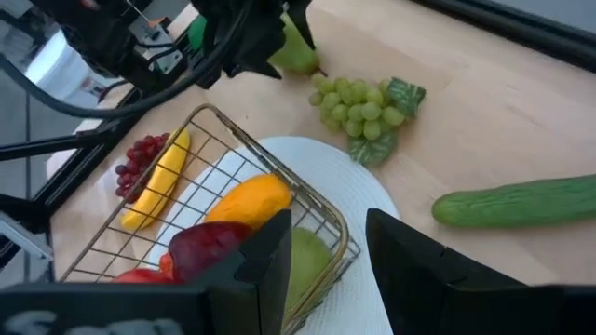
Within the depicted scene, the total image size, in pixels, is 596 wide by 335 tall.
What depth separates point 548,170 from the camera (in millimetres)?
252

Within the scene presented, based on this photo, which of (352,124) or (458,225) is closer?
(458,225)

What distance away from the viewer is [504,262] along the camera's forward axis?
24.3cm

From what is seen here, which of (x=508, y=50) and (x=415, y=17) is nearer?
(x=508, y=50)

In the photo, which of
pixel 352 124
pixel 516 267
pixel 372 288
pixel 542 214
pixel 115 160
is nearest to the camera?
pixel 542 214

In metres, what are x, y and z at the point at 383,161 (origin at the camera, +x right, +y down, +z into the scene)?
(0.091, -0.009, 0.325)

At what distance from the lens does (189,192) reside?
45.1cm

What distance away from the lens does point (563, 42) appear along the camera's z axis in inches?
10.53

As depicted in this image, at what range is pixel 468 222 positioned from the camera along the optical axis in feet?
0.79

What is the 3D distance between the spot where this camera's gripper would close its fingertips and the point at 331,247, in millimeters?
217

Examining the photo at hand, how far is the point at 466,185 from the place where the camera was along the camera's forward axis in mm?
278

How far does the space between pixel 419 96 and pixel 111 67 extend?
497 millimetres

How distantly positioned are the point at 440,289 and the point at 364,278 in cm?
24.5

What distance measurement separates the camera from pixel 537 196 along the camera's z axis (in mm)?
223

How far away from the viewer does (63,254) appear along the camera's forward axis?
0.55 meters

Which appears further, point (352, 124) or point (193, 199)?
point (193, 199)

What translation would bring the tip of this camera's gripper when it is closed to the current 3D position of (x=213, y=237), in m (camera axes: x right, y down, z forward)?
(-0.089, 0.044, 0.167)

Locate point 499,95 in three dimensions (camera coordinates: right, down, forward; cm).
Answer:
(19.6, -7.2, 29.2)

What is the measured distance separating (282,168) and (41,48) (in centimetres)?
260.1

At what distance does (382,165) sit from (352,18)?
23.4 centimetres

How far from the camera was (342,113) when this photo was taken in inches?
12.78

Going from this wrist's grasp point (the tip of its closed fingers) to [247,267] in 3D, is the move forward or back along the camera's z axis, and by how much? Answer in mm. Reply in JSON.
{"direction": "back", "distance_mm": 45}

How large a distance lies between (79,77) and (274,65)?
6.697 ft

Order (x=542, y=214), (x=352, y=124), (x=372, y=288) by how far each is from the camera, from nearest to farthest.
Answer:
(x=542, y=214) → (x=372, y=288) → (x=352, y=124)

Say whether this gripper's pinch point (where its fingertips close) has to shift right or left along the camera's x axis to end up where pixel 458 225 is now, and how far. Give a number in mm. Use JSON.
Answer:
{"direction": "right", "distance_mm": 120}

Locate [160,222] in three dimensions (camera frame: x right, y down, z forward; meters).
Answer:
(-0.211, 0.082, 0.458)

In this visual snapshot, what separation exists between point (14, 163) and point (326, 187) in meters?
3.88
